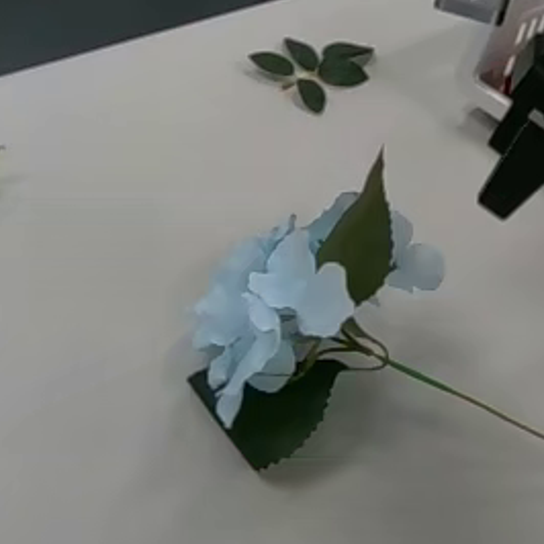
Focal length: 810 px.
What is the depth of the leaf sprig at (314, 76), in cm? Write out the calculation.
True size ≈ 10.5 cm
Endpoints: (264, 74), (366, 79)
Size in pixels = √((366 - 264)² + (79 - 74)²) = 102 px
Depth = focal length · true size / size in pixels = 810 · 10.5 / 102 = 83.4 cm
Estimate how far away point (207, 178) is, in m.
0.63
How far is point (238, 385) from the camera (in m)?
0.42
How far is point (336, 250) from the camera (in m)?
0.43
